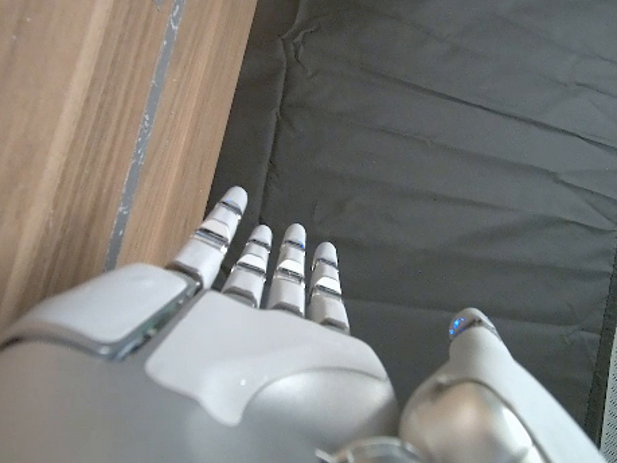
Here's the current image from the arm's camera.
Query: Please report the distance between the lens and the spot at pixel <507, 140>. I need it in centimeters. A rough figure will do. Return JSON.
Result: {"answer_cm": 59}
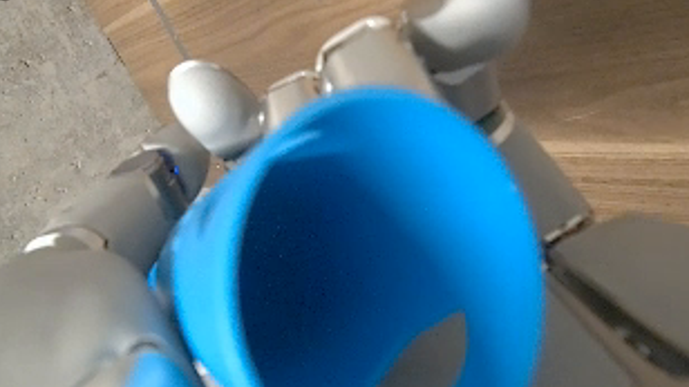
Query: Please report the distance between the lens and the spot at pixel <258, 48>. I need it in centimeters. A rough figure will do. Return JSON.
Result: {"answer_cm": 46}
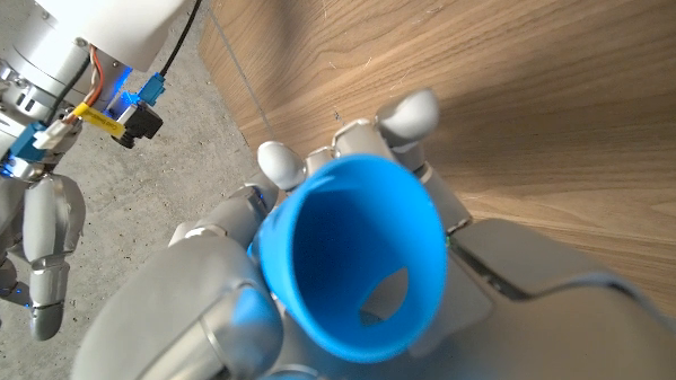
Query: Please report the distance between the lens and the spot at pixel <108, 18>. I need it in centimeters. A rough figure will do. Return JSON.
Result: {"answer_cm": 17}
